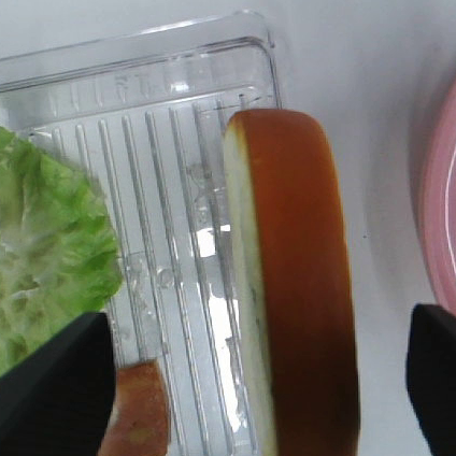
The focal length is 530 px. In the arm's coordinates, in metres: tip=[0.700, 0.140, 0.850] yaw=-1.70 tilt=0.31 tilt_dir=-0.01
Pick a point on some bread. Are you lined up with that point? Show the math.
Bread: pixel (284, 200)
Going straight down, the gripper lands at: (256, 346)
Offset right in the picture ≈ 0.005 m
Offset up in the picture ≈ 0.034 m
Picture right, in the arm's axes = (cos(yaw), sin(yaw)) = (cos(-1.70), sin(-1.70)) = (-0.129, -0.992)
Picture up, in the arm's axes = (-sin(yaw), cos(yaw)) = (0.992, -0.129)
Move = offset right × picture right + offset up × picture up = 0.005 × (-0.129, -0.992) + 0.034 × (0.992, -0.129) = (0.033, -0.009) m
Goal = tip + move = (0.700, 0.140) + (0.033, -0.009) = (0.733, 0.131) m
Length of the move = √(0.033² + (-0.009)²) = 0.034 m
Lined up (within 0.02 m)? 0.034 ≥ 0.02, so no
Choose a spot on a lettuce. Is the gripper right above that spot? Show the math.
Lettuce: pixel (16, 243)
Going straight down, the gripper lands at: (256, 346)
Offset right in the picture ≈ -0.105 m
Offset up in the picture ≈ 0.008 m
Picture right, in the arm's axes = (cos(yaw), sin(yaw)) = (cos(-1.70), sin(-1.70)) = (-0.129, -0.992)
Picture up, in the arm's axes = (-sin(yaw), cos(yaw)) = (0.992, -0.129)
Move = offset right × picture right + offset up × picture up = -0.105 × (-0.129, -0.992) + 0.008 × (0.992, -0.129) = (0.021, 0.103) m
Goal = tip + move = (0.700, 0.140) + (0.021, 0.103) = (0.721, 0.243) m
Length of the move = √(0.021² + 0.103²) = 0.105 m
Lined up (within 0.02 m)? 0.105 ≥ 0.02, so no
